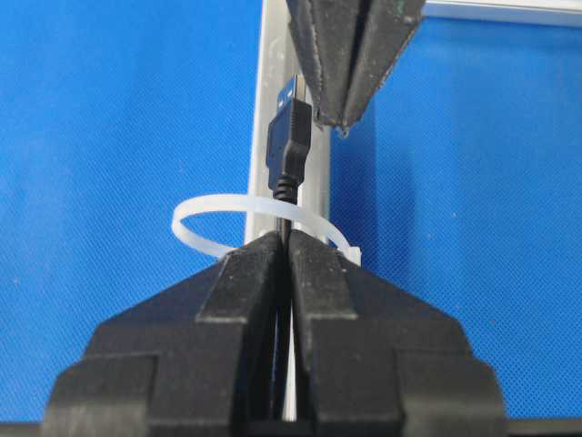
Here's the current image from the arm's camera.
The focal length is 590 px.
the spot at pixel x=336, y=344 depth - 8 centimetres
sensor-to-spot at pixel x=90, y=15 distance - 27 centimetres
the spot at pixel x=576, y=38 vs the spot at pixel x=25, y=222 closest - the spot at pixel x=25, y=222
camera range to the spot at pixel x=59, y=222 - 23 centimetres
